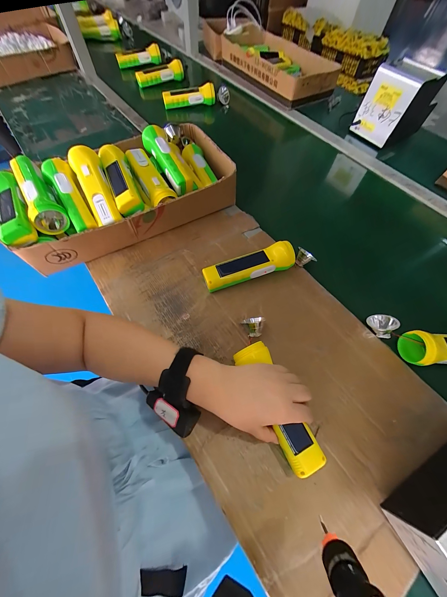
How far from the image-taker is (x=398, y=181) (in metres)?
0.57

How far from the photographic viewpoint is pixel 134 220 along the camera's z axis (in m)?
0.38

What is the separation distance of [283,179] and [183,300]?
1.23m

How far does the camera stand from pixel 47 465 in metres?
0.15

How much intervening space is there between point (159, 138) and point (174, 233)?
0.605ft

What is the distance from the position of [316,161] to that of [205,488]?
1463mm

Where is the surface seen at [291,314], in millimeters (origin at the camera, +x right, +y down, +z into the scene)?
(122, 30, 380)

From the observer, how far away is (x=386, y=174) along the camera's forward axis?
1.905ft

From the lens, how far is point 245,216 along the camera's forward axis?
0.48 m

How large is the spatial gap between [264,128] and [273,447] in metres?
1.11

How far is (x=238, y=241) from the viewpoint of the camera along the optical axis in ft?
1.49

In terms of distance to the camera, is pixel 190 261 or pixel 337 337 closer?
pixel 337 337

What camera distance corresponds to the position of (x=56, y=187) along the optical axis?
1.229 ft

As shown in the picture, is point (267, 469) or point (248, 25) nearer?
point (267, 469)

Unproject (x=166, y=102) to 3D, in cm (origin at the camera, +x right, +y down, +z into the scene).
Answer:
(-18.8, -63.7, 71.0)

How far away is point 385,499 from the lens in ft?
0.84

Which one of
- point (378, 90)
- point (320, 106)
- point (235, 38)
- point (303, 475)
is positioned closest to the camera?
point (303, 475)

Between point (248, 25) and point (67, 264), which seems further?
point (248, 25)

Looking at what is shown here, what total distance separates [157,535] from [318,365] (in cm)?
31.3

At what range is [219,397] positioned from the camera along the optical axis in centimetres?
24.6

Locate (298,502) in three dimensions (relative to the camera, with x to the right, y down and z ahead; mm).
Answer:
(91, 251, 259)

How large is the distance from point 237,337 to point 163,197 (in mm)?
291

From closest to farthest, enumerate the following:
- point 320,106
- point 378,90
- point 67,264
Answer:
point 67,264, point 378,90, point 320,106
